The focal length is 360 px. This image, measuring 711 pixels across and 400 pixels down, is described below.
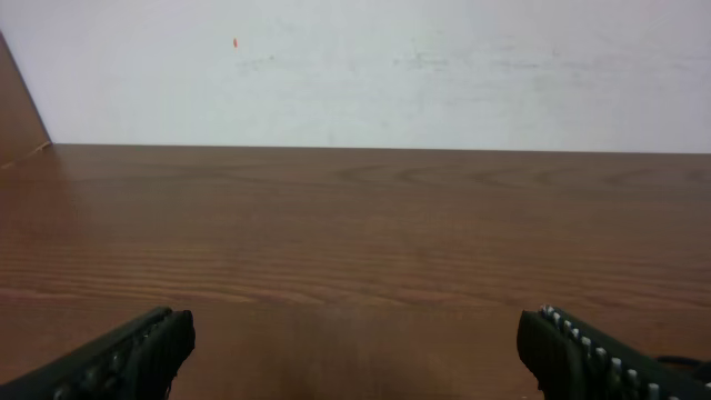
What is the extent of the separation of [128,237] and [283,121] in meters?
0.297

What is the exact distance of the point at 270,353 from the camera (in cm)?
27.7

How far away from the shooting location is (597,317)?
1.018 ft

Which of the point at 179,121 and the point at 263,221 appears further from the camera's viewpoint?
the point at 179,121

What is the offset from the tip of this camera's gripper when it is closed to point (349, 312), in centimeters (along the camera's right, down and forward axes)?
(-0.7, 6.4, 21.7)

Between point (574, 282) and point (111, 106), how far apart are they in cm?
70.9

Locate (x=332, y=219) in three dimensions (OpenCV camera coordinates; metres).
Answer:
(-0.031, 0.023, 0.436)

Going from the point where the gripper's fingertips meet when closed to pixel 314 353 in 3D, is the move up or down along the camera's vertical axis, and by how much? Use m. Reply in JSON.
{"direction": "down", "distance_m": 0.085}

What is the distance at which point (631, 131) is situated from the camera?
0.602 m

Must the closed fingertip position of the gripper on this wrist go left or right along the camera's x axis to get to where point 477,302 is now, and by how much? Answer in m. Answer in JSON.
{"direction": "right", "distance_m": 0.108}

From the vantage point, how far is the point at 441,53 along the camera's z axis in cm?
54.6

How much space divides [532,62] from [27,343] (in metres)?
0.676

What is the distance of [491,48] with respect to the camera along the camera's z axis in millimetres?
541

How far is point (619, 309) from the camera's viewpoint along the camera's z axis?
0.318m

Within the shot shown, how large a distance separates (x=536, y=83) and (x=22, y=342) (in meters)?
0.681

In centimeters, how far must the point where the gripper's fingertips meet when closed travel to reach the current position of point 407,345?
21.0

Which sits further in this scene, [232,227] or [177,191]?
[177,191]

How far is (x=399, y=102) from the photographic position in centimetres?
58.4

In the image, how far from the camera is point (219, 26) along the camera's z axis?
53.2 centimetres

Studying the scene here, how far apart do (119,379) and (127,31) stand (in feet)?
2.049

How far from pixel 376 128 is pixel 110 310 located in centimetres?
44.1

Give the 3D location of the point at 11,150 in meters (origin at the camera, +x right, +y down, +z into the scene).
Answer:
(-0.543, -0.078, 0.559)

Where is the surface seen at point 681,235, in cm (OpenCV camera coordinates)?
(37.5, 4.0, 41.4)

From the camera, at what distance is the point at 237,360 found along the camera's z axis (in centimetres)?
27.1

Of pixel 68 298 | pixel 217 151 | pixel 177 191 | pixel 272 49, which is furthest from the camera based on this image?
pixel 217 151

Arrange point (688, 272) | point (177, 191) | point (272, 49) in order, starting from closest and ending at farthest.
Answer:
point (688, 272) < point (177, 191) < point (272, 49)
